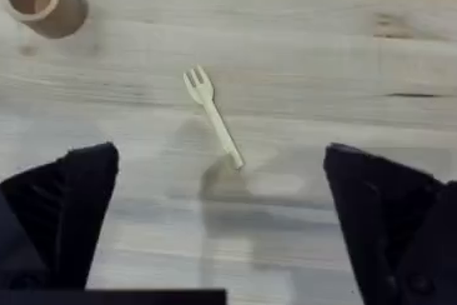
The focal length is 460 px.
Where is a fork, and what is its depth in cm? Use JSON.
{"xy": [214, 118], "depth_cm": 46.5}
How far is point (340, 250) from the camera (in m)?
0.452
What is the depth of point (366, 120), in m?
0.461
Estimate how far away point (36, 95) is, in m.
0.482
